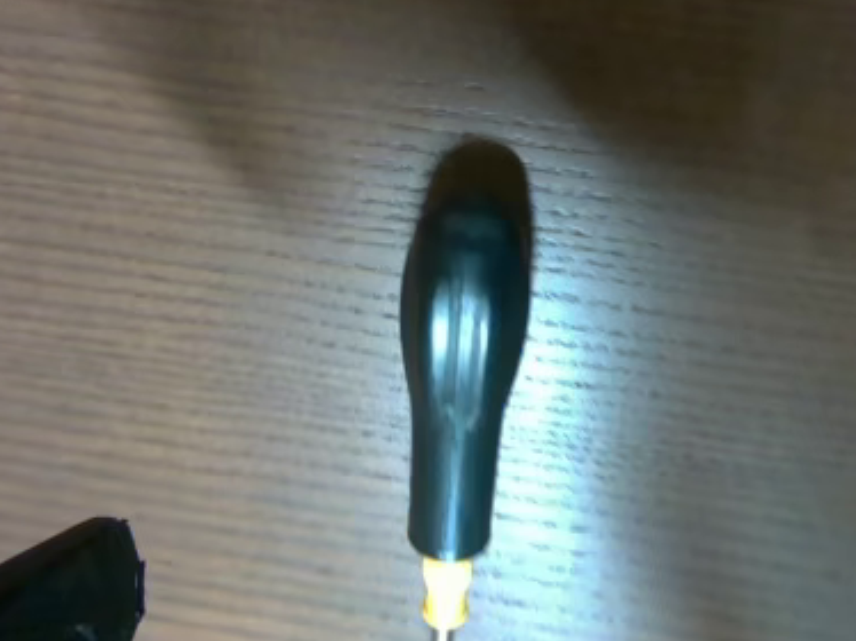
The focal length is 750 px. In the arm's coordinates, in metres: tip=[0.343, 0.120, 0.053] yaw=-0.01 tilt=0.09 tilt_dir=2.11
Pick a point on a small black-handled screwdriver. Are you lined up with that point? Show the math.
Small black-handled screwdriver: pixel (468, 266)
Going straight down, the gripper lands at: (513, 388)
Error right in the image ≈ -0.008 m
Error up in the image ≈ 0.024 m
Image right, in the arm's axes = (cos(yaw), sin(yaw)) = (cos(-0.01), sin(-0.01)) = (1.000, -0.010)
Image up, in the arm's axes = (-sin(yaw), cos(yaw)) = (0.010, 1.000)
Move = error right × image right + error up × image up = -0.008 × (1.000, -0.010) + 0.024 × (0.010, 1.000) = (-0.008, 0.024) m
New position = tip + move = (0.343, 0.120) + (-0.008, 0.024) = (0.335, 0.144) m
Distance to move = √((-0.008)² + 0.024²) = 0.025 m
Lined up (within 0.02 m)? 0.025 ≥ 0.02, so no
